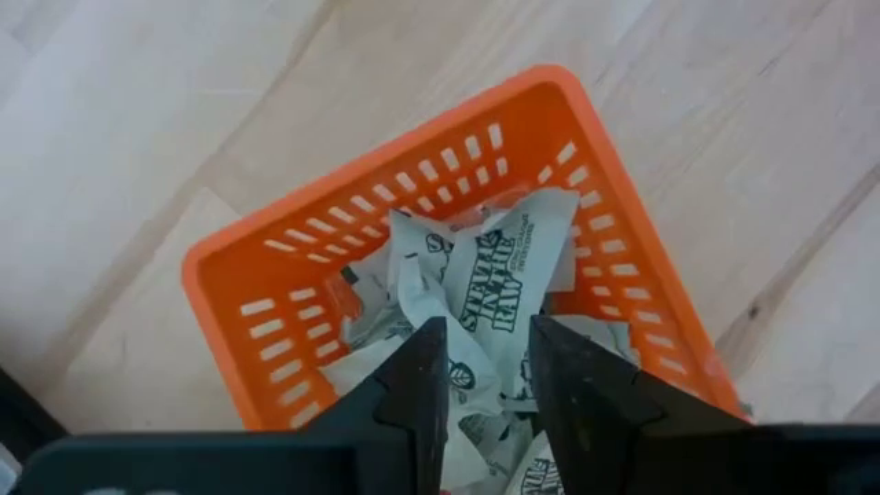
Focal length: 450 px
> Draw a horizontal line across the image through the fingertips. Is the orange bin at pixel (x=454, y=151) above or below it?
above
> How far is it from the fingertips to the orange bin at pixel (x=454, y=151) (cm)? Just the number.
5.0
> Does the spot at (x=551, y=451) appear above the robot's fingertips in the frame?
no
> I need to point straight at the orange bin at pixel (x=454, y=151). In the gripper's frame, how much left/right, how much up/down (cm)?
0.7 to the left, then 3.9 up
